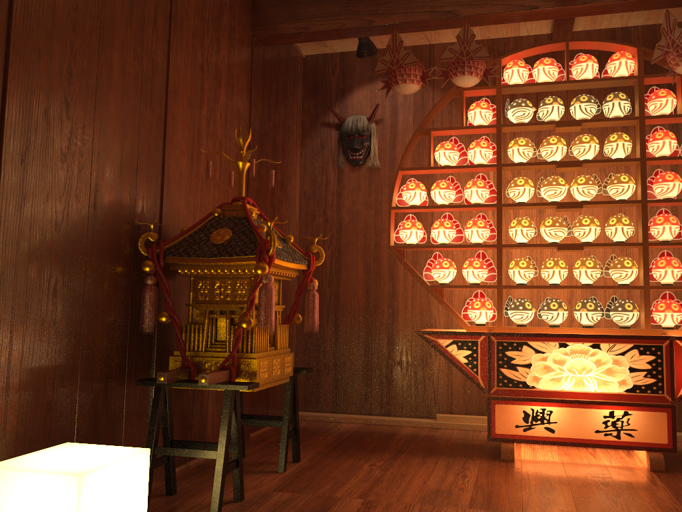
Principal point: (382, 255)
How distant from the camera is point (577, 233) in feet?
10.2

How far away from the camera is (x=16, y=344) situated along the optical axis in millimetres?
1774

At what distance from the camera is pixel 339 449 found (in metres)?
3.06

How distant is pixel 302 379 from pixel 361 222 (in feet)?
3.75

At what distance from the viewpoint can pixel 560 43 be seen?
3200 millimetres

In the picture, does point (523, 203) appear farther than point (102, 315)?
Yes

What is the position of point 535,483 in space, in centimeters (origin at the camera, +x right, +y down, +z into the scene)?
(65, 97, 250)

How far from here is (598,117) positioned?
3.72m

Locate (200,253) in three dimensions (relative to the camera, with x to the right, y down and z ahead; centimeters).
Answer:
(-72, -1, 232)

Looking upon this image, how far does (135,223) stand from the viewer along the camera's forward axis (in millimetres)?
2348

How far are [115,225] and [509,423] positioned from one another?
6.68 ft

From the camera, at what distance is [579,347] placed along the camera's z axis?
2907mm

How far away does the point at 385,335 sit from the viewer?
153 inches

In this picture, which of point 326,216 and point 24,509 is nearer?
point 24,509

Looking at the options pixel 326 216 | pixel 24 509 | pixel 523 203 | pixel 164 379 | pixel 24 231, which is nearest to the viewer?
pixel 24 509

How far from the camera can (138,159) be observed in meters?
2.37

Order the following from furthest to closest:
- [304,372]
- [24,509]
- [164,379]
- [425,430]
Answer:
[425,430] > [304,372] > [164,379] > [24,509]

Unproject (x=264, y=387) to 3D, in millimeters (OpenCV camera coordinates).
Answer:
(-473, 527, 2371)

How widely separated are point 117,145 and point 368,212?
198 centimetres

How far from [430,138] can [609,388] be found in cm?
161

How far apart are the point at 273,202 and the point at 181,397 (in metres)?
1.43

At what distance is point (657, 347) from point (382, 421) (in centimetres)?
171

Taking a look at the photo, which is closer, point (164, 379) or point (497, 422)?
point (164, 379)
